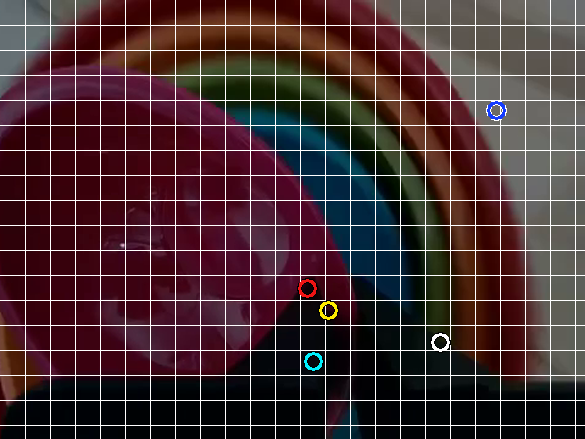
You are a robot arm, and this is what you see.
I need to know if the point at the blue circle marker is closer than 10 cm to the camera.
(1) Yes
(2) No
2
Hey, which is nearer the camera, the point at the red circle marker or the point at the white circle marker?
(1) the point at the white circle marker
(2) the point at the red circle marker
1
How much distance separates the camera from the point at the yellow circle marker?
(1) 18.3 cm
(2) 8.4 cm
2
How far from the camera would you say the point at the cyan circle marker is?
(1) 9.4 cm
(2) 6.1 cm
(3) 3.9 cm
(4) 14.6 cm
2
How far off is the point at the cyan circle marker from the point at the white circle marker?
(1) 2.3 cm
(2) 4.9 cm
1
